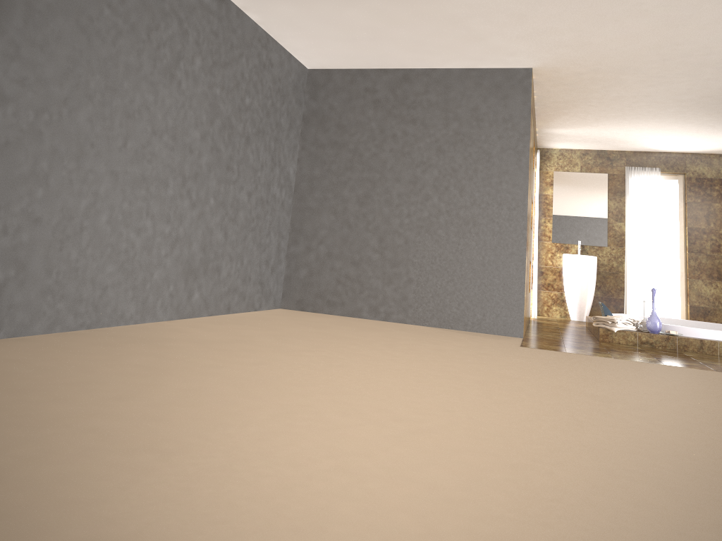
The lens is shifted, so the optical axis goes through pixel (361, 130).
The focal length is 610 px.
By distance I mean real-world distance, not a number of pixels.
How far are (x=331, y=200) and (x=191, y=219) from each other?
1.91 m

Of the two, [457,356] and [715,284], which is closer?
[457,356]

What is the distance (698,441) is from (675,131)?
6258mm

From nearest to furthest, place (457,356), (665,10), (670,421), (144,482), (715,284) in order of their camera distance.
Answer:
(144,482)
(670,421)
(457,356)
(665,10)
(715,284)

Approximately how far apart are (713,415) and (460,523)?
202 cm

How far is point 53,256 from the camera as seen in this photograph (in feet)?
10.6

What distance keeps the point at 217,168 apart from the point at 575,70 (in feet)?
11.3

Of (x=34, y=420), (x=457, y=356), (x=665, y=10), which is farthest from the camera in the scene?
(x=665, y=10)

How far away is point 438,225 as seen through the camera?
5.79 m

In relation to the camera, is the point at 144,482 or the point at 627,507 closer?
the point at 144,482

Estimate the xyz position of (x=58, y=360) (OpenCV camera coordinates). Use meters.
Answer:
(-1.28, 0.97, 2.57)

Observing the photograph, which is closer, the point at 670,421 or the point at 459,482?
the point at 459,482

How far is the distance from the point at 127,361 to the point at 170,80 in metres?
2.06

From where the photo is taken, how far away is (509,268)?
5.52 meters

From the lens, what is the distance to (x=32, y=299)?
312 centimetres

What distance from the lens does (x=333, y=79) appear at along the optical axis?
645 cm

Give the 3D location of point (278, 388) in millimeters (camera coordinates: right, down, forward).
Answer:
(-327, 1029, 2429)

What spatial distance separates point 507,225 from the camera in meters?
5.61

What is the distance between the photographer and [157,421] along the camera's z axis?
182 centimetres

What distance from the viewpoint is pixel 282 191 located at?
602 cm

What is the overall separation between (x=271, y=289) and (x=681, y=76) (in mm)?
4375

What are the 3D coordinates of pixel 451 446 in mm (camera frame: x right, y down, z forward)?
(275, 961, 1853)

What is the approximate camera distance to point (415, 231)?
230 inches
